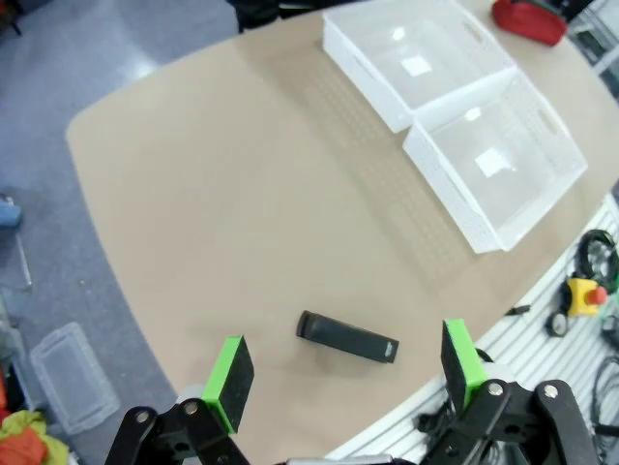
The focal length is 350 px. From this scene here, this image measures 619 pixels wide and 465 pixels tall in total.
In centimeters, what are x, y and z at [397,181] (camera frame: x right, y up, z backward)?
(12.5, 8.1, -48.6)

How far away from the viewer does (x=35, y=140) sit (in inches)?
54.00

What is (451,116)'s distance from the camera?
20.17 inches

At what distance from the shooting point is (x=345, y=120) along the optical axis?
49.9cm

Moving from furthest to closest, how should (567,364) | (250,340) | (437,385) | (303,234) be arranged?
(567,364) → (437,385) → (303,234) → (250,340)

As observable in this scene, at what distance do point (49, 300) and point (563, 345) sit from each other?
70.56 inches

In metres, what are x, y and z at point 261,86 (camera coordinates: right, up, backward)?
(-0.074, 0.228, -0.494)

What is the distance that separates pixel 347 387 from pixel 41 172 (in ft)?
5.672

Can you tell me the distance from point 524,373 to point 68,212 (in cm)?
173.3

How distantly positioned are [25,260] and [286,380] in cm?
153.2

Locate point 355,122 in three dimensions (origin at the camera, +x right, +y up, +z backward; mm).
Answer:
(67, 172, -500)

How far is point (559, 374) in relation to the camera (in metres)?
0.588

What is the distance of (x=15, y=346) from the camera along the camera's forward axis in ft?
3.454

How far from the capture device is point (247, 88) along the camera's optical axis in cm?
49.0

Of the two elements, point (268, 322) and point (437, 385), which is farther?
point (437, 385)

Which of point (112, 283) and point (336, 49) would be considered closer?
point (336, 49)

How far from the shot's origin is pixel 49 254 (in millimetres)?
1260

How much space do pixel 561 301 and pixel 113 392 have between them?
1.515 m

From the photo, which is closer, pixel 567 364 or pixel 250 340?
pixel 250 340

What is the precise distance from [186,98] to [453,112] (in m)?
0.414

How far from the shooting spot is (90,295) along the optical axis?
1.247m

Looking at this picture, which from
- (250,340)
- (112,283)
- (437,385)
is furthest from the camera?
(112,283)

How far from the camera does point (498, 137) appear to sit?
21.11 inches
